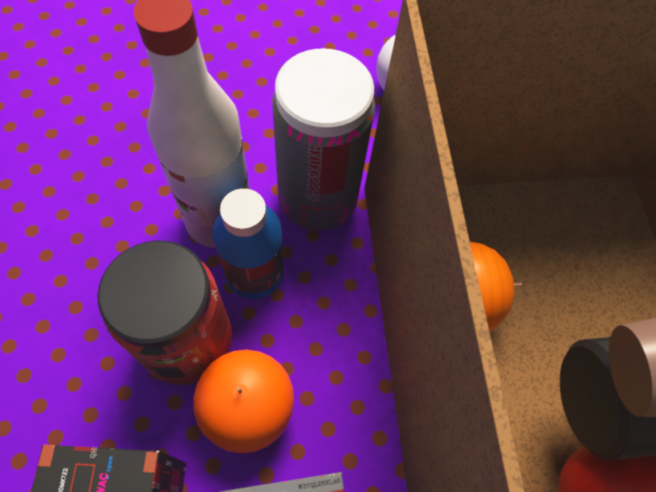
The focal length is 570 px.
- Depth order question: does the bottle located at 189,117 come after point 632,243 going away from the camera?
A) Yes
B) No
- B) No
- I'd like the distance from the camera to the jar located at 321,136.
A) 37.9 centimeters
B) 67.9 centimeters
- A) 37.9 centimeters
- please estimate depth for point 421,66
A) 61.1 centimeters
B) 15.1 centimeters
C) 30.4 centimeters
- C) 30.4 centimeters
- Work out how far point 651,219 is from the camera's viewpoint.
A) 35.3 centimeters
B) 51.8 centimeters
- B) 51.8 centimeters
